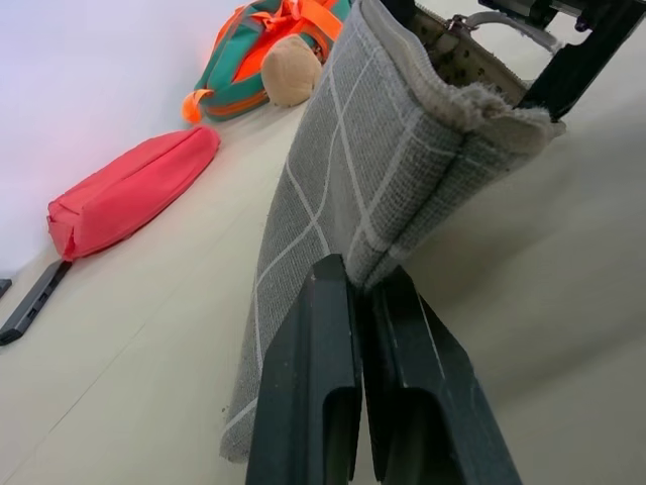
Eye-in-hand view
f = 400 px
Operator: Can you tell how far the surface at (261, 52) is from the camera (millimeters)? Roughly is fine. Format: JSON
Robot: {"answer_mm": 595}
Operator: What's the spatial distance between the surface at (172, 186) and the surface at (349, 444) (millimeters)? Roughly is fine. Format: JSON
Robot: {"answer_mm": 443}
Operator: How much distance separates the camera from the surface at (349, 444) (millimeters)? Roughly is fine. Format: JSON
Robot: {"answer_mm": 63}
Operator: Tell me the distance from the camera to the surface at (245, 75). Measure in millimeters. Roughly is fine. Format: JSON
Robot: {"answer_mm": 579}
